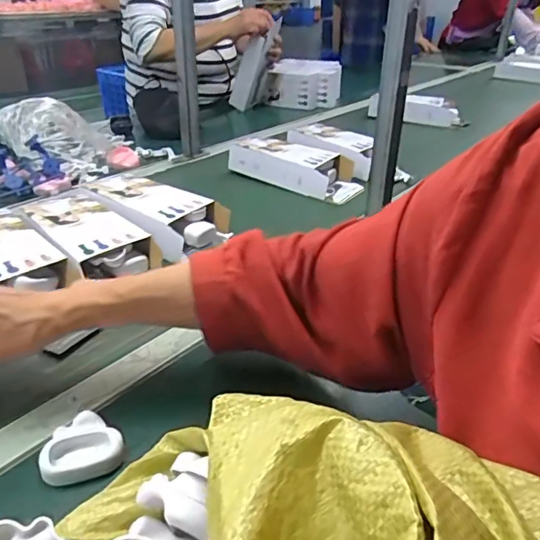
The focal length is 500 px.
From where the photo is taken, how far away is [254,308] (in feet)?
1.347

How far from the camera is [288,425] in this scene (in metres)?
0.230

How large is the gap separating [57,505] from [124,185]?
0.490 metres

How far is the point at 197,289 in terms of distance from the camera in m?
0.424

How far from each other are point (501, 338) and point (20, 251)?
0.524 m

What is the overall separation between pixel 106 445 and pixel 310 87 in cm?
118.8

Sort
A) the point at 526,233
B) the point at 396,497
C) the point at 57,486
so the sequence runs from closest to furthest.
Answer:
the point at 396,497
the point at 526,233
the point at 57,486

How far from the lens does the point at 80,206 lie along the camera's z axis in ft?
2.269

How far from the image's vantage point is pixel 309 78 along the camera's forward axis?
1.361m

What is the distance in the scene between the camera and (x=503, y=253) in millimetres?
260

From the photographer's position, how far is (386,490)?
190 mm

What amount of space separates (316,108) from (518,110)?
81.6 centimetres

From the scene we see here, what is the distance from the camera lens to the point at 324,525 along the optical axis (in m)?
0.206

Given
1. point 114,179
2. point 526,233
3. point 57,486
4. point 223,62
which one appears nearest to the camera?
point 526,233

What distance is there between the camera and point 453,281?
11.05 inches

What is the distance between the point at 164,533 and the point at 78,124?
0.816 m

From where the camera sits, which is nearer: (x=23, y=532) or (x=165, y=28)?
(x=23, y=532)

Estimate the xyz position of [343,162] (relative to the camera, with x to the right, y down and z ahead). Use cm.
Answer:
(13.7, -19.9, 92.5)

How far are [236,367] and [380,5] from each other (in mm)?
2428

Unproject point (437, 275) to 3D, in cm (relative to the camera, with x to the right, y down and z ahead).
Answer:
(9.6, 0.3, 28.7)

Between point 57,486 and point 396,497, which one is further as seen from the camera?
point 57,486

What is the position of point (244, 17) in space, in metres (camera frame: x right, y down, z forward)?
(-0.059, -0.592, 1.172)

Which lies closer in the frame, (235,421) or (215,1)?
(235,421)
